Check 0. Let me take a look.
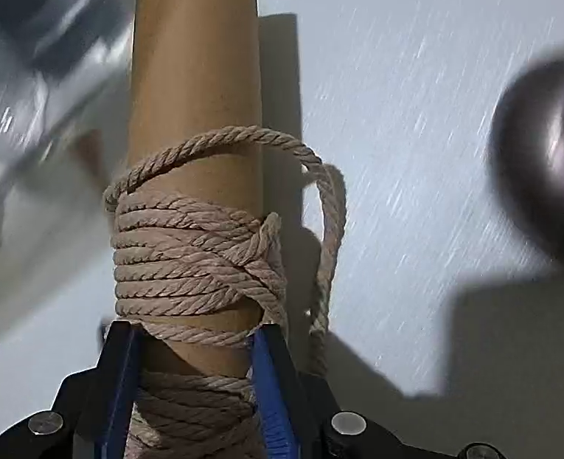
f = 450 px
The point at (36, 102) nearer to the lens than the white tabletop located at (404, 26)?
no
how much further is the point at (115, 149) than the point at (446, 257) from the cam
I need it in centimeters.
~5.4 centimeters
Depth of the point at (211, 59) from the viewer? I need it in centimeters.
~12.0 centimeters
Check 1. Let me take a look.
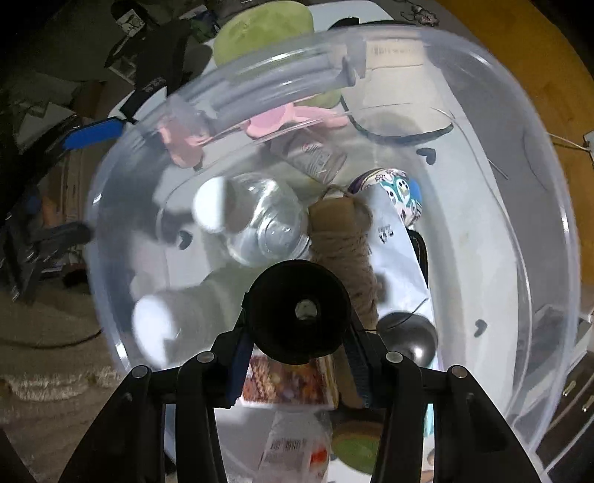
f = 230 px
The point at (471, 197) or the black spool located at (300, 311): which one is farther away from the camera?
the point at (471, 197)
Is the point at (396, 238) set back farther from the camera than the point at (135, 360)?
yes
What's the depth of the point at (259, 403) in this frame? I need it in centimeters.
~17.0 centimeters
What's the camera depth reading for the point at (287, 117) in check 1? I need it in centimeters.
~24.2 centimeters
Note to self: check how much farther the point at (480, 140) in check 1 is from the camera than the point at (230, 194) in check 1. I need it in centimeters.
~12.1 centimeters
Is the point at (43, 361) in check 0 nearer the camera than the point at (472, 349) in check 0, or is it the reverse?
the point at (472, 349) in check 0
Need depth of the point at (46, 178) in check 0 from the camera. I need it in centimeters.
~20.4 centimeters
